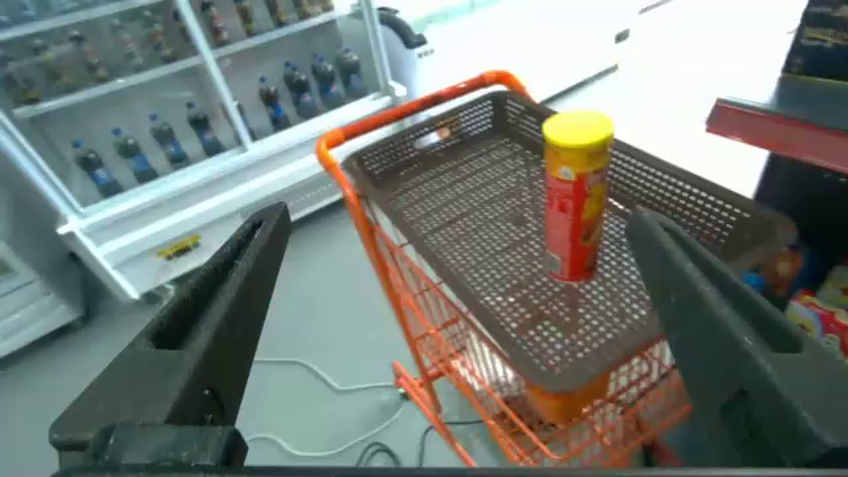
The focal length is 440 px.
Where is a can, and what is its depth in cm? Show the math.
Position in the image: (575, 131)
Opposite edges: (546, 196), (606, 196)
Apparent span = 606 − 546 = 60 px
Actual span ≈ 6.5 cm
Distance = focal length × actual span / apparent span = 440 × 6.5 / 60 = 47.7 cm
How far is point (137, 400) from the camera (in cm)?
7.3
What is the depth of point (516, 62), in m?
2.004
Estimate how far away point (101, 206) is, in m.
1.574
